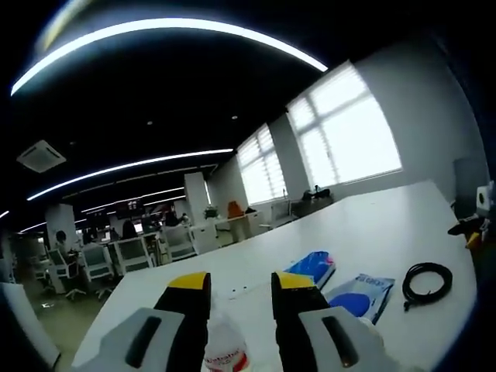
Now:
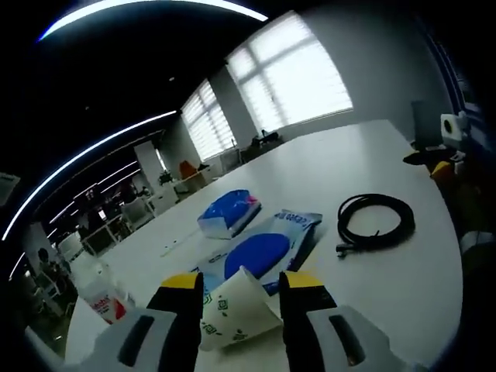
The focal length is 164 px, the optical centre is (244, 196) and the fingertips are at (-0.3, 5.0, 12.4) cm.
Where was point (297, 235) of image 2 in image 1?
[377, 295]
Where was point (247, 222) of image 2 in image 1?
[327, 280]
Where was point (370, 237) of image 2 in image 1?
[424, 295]
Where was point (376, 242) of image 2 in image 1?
[427, 299]
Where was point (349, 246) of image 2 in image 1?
[410, 302]
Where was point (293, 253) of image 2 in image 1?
[375, 309]
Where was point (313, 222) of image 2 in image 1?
[389, 286]
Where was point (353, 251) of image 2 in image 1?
[413, 305]
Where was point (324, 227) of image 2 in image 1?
[394, 288]
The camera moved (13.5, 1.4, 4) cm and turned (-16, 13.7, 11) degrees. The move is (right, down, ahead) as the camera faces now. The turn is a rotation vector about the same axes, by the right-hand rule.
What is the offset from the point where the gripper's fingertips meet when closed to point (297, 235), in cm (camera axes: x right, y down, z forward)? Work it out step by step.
Match in image 1: (377, 295)
Lens distortion: too large to triangulate
Estimated depth ≈ 23.4 cm
Right of the camera ≈ 8.0 cm
Down from the camera ≈ 5.9 cm
Offset = (right, down, depth) - fingertips = (8.0, 5.9, 23.4) - (-0.3, 5.0, 12.4) = (8.3, 0.9, 11.0) cm
Between the fingers? no
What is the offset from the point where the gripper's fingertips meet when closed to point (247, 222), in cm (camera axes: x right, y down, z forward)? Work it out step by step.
Match in image 1: (327, 280)
Lens distortion: too large to triangulate
Estimated depth ≈ 37.9 cm
Right of the camera = (x - centre x) * depth / focal length = (247 - 244) * 37.9 / 164 = 0.7 cm
Down from the camera = (y - centre y) * depth / focal length = (222 - 196) * 37.9 / 164 = 6.0 cm
Offset = (right, down, depth) - fingertips = (0.7, 6.0, 37.9) - (-0.3, 5.0, 12.4) = (1.0, 1.0, 25.5) cm
Between the fingers? no
